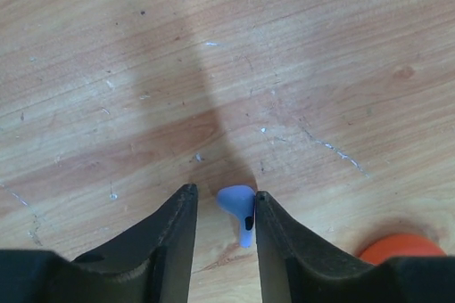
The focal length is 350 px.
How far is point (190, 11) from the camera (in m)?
0.13
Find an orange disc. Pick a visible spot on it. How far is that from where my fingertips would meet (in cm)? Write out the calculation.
Where the fingertips would meet: at (223, 196), depth ≈ 14.9 cm
Orange disc: at (396, 245), depth ≈ 16.2 cm
Forward = object depth - fingertip depth = 16.2 - 14.9 = 1.3 cm
Right of the fingertips ≈ 8.1 cm
Down from the fingertips ≈ 2.5 cm
Total distance = √(forward² + right² + down²) = √(1.3² + 8.1² + 2.5²) = 8.6 cm
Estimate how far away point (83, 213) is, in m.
0.15
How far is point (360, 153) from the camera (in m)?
0.16
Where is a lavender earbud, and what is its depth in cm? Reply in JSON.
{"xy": [235, 199], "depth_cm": 15.0}
